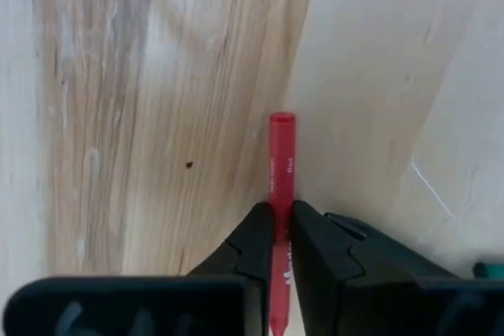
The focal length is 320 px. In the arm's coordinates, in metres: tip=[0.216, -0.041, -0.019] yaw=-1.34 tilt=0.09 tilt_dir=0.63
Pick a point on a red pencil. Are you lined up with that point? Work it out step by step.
Red pencil: at (282, 158)
Spot straight below the gripper: (283, 217)
Offset right in the picture: about -0.002 m
Offset up in the picture: about 0.024 m
Picture right, in the arm's axes = (cos(yaw), sin(yaw)) = (cos(-1.34), sin(-1.34)) = (0.229, -0.973)
Picture up, in the arm's axes = (-sin(yaw), cos(yaw)) = (0.973, 0.229)
Move = offset right * picture right + offset up * picture up = -0.002 * (0.229, -0.973) + 0.024 * (0.973, 0.229) = (0.023, 0.007) m
New position = tip + move = (0.216, -0.041) + (0.023, 0.007) = (0.239, -0.034) m
Length of the move = sqrt(0.023^2 + 0.007^2) = 0.024 m
Lined up (within 0.02 m)? 0.024 >= 0.02, so no
